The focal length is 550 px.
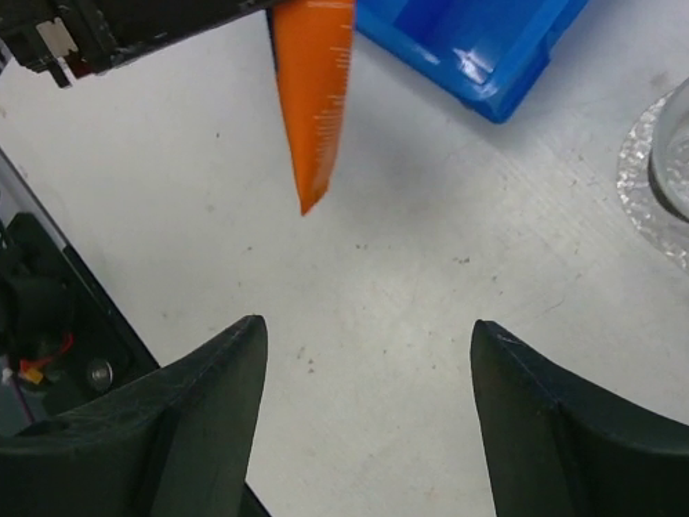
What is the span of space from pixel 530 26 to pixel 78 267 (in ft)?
1.491

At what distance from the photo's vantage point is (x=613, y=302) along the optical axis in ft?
1.161

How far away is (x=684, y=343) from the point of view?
33.8 centimetres

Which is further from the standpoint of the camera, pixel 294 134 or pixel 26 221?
pixel 26 221

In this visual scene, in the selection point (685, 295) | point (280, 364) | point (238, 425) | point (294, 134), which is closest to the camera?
point (238, 425)

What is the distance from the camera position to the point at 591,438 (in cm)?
6.8

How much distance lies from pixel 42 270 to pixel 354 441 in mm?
350

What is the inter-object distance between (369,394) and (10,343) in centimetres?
30.4

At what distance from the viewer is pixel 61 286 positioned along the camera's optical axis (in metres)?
0.524

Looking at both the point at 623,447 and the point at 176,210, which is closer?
the point at 623,447

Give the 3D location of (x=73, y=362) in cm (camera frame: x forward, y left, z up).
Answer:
(53.3, 25.9, -10.0)

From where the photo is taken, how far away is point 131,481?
7.0 cm

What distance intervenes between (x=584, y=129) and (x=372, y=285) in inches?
7.45

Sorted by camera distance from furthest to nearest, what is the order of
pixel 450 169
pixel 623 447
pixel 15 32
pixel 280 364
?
pixel 280 364 → pixel 450 169 → pixel 15 32 → pixel 623 447

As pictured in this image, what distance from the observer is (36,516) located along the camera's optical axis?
55mm

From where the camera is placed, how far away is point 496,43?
381 millimetres

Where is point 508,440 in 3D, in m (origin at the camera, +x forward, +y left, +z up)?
(0.108, -0.033, -0.037)

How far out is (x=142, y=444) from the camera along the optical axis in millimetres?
73

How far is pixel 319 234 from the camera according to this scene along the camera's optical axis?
0.440 m

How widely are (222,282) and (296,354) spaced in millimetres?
91

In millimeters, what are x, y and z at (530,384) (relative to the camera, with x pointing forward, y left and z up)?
(94, -33, -22)

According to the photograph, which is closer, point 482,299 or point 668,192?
point 668,192

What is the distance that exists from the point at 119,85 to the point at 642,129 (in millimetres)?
451
